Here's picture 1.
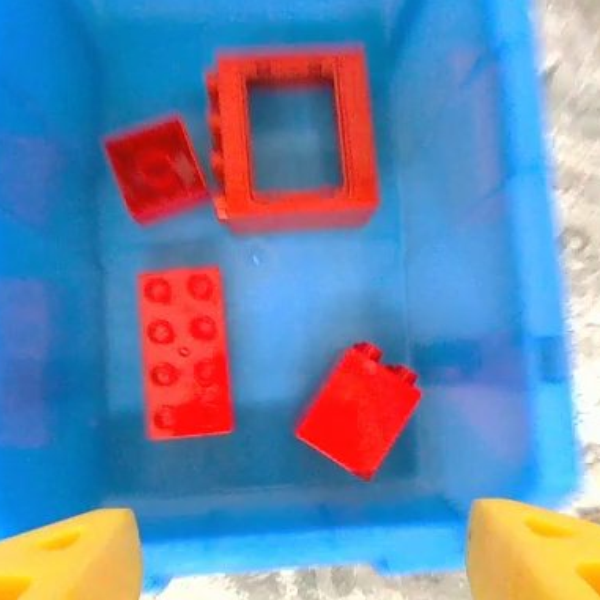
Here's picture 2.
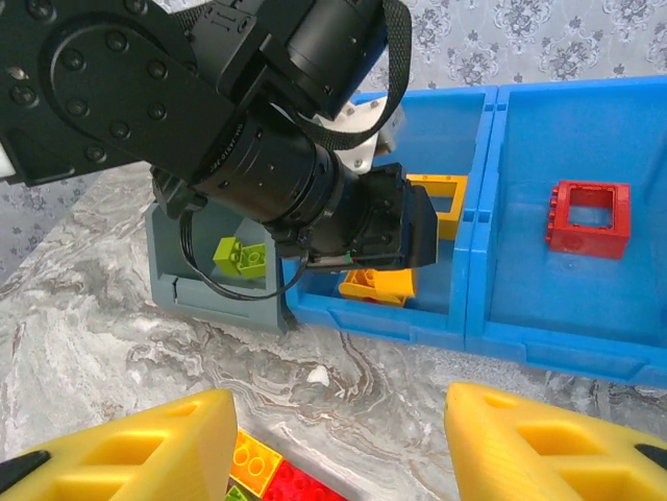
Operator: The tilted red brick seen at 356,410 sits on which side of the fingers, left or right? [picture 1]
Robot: Right
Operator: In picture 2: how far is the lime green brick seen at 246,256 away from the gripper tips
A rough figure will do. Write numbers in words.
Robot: Thirty-eight centimetres
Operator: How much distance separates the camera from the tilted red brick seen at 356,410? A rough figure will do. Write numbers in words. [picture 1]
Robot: Twenty-two centimetres
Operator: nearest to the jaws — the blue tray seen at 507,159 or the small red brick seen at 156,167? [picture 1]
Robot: The blue tray
